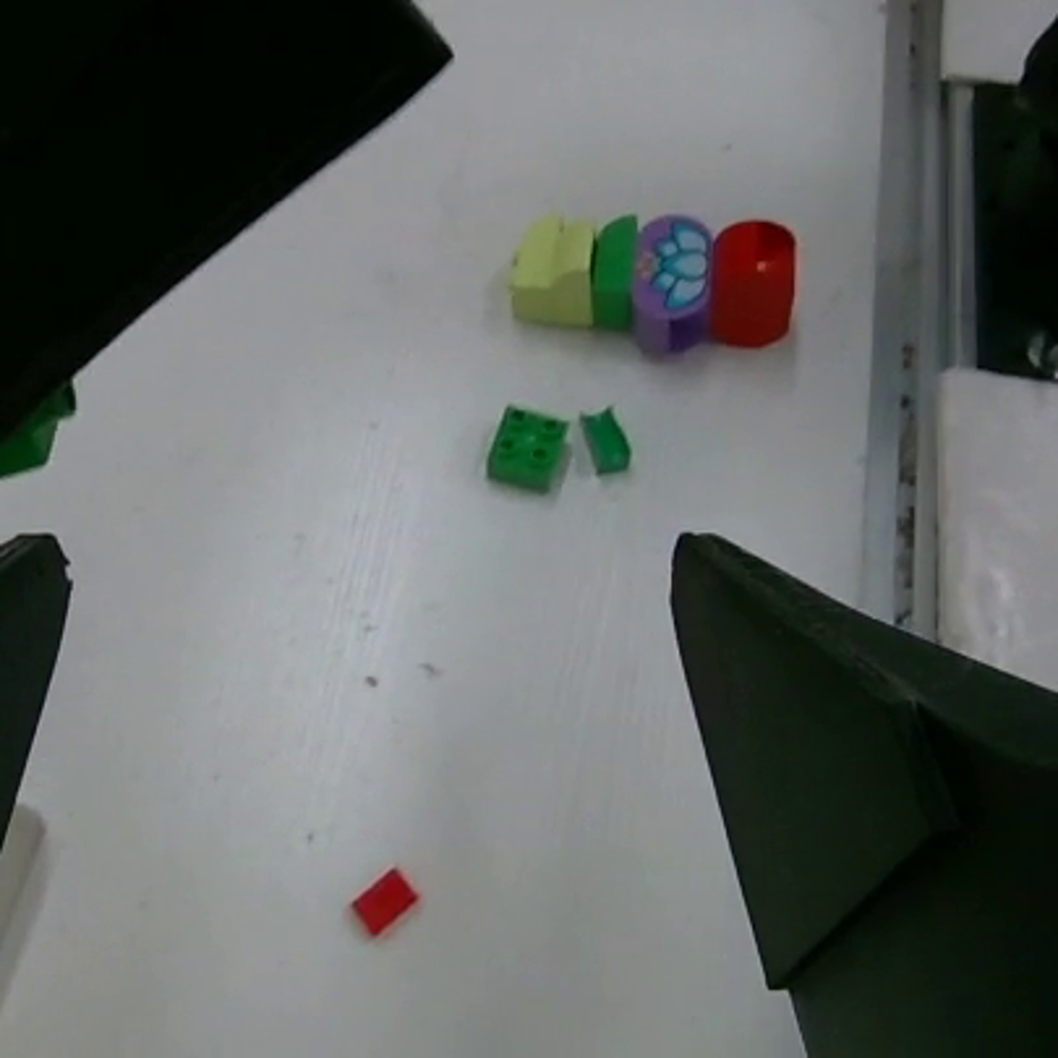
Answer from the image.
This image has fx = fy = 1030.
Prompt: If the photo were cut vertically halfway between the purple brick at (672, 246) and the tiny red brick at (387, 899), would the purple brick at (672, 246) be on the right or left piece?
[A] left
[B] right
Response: [B]

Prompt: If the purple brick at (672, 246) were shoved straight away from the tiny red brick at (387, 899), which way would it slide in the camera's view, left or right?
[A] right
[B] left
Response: [A]

